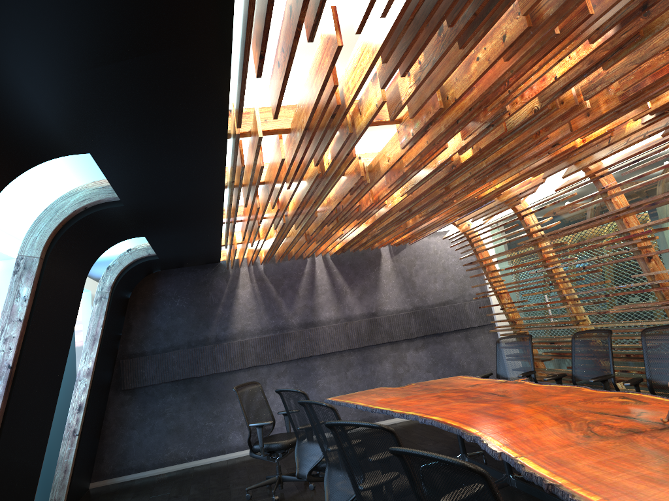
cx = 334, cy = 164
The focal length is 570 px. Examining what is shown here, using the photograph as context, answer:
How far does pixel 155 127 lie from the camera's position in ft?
11.3

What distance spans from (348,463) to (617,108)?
122 inches

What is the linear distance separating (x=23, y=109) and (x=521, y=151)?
12.5 feet

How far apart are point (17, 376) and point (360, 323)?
20.6 feet

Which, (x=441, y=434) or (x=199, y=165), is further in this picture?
(x=441, y=434)

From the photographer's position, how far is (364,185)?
17.6 feet

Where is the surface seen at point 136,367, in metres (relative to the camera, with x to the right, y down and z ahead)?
(-3.14, 3.22, 9.07)

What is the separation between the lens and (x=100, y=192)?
196 inches

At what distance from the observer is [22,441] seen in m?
4.93

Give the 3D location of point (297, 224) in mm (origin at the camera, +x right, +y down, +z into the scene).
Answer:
(-438, 713, 6797)

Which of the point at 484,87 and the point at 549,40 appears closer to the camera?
the point at 549,40

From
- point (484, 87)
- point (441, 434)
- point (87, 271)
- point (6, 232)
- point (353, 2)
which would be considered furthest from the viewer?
point (441, 434)

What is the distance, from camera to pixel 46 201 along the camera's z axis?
21.0ft

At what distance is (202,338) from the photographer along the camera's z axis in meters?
9.41

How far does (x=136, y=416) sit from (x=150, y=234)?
13.4 feet

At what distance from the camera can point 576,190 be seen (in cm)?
826

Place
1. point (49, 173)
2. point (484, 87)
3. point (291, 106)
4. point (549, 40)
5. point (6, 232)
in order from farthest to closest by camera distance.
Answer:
point (6, 232)
point (49, 173)
point (291, 106)
point (484, 87)
point (549, 40)

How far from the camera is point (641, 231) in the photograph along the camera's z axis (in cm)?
590

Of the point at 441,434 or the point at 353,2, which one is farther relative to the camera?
the point at 441,434

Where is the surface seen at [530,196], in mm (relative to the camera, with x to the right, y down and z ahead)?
(3171, 518, 9255)

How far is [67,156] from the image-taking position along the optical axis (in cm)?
517

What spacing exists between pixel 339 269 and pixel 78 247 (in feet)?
17.8

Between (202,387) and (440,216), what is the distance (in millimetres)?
4732
